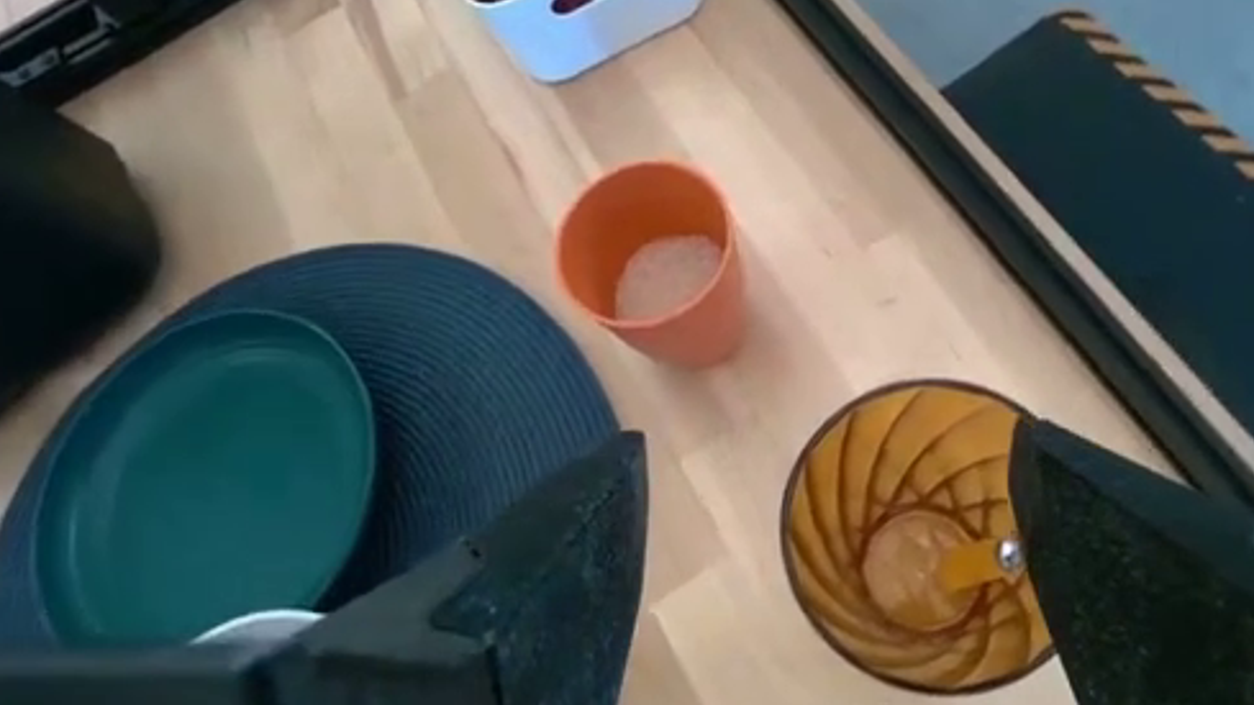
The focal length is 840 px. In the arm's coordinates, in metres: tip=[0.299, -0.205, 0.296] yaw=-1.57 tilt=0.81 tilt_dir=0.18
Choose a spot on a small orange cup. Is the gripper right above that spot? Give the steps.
Small orange cup: pixel (652, 203)
Where the gripper would land: (891, 653)
Offset right in the picture ≈ -0.096 m
Offset up in the picture ≈ 0.196 m
Picture right, in the arm's axes = (cos(yaw), sin(yaw)) = (cos(-1.57), sin(-1.57)) = (0.001, -1.000)
Picture up, in the arm's axes = (-sin(yaw), cos(yaw)) = (1.000, 0.001)
Move = offset right × picture right + offset up × picture up = -0.096 × (0.001, -1.000) + 0.196 × (1.000, 0.001) = (0.196, 0.096) m
New position = tip + move = (0.299, -0.205) + (0.196, 0.096) = (0.495, -0.109) m
Length of the move = √(0.196² + 0.096²) = 0.218 m
Lined up (within 0.02 m)? 0.218 ≥ 0.02, so no
